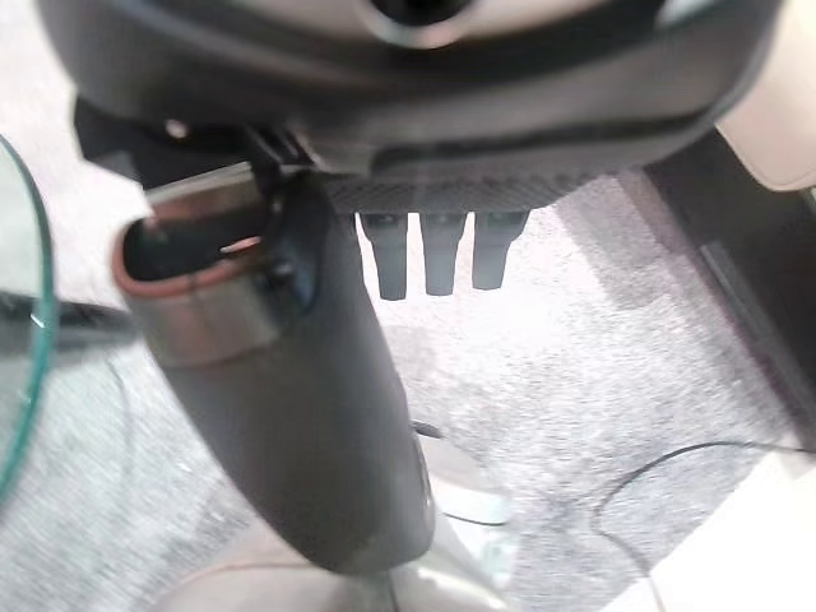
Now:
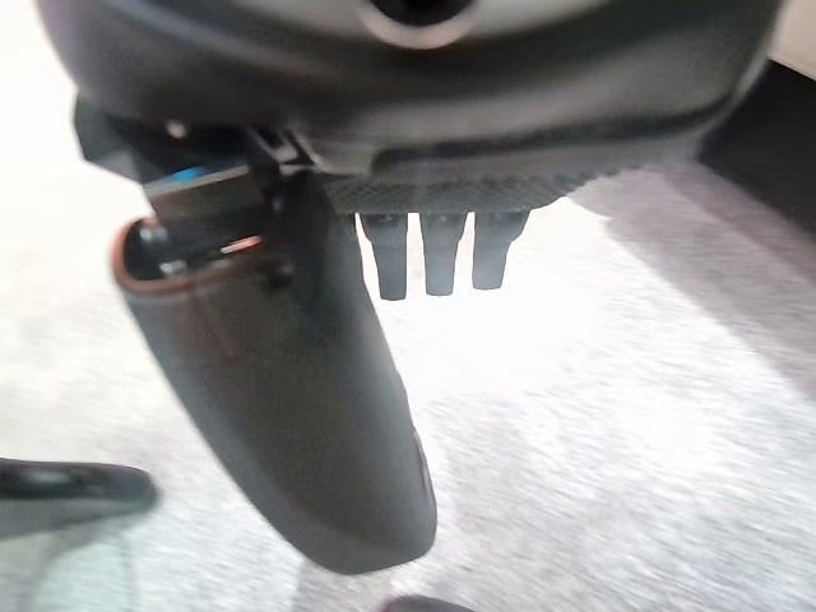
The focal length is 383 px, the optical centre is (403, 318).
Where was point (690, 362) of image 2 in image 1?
[545, 266]
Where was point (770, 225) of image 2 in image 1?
[627, 177]
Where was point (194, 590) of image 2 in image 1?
hidden
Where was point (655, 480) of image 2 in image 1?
[504, 334]
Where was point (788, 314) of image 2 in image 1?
[613, 243]
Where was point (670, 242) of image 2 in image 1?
hidden
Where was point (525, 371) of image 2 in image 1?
hidden
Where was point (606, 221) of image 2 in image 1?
hidden
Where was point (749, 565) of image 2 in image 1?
[541, 383]
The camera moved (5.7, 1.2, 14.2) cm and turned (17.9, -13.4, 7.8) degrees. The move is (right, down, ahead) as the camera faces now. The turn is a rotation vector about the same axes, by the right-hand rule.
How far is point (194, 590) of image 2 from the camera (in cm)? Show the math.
Match in image 1: hidden, so can't triangulate
Depth ≈ 41.2 cm
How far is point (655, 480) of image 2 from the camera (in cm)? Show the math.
Match in image 1: (504, 334)
Lens distortion: small
With the camera's turn undone = (504, 334) rotated by (-17.9, 13.4, -7.8) degrees = (629, 444)
Parallax in y = 444 - 480 = -36 px
Pixels from centre = 444 - 318 = 126 px
Depth = (focal length × move down - pixels from centre × move ahead) / parallax = (383 × 1.2 - 126 × 14.2) / (-36) = (459.6 - 1789.2) / (-36) = -1329.6 / (-36) = 36.9 cm
